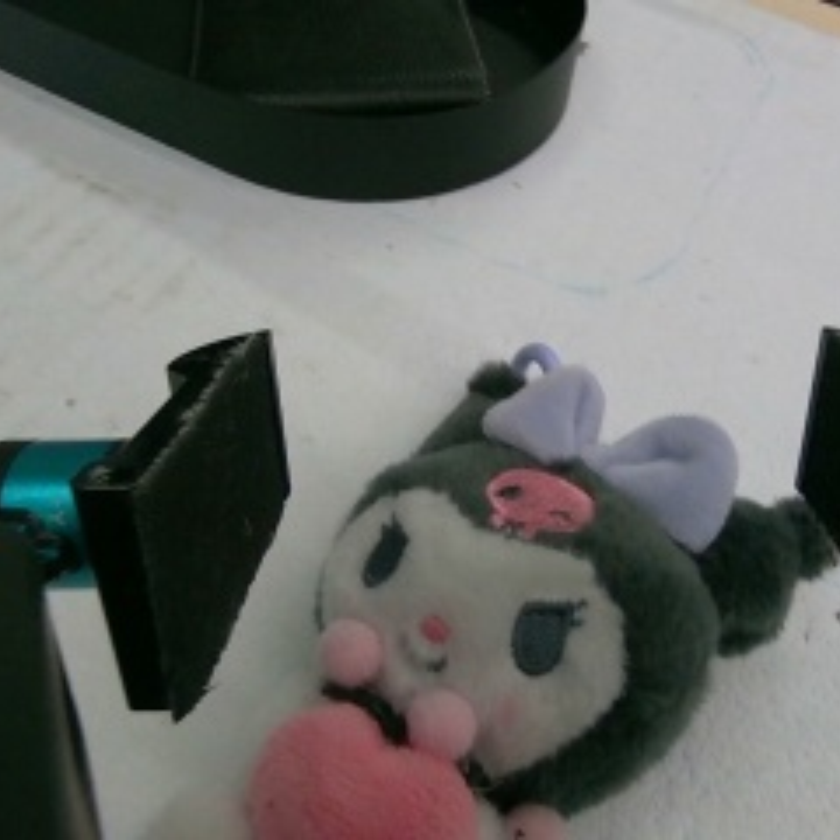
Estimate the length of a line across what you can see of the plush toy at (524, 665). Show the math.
True size ≈ 6.1 cm
Opposite edges: (355, 512), (640, 771)
Size in pixels = √((640 − 355)² + (771 − 512)²) = 385 px
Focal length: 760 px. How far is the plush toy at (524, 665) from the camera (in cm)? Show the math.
Depth = focal length × true size / size in pixels = 760 × 6.1 / 385 = 12.0 cm
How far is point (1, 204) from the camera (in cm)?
22.3
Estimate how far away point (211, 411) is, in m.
0.089
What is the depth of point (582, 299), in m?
0.222
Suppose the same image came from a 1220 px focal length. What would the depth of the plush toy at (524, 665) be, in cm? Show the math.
Depth = focal length × true size / size in pixels = 1220 × 6.1 / 385 = 19.3 cm
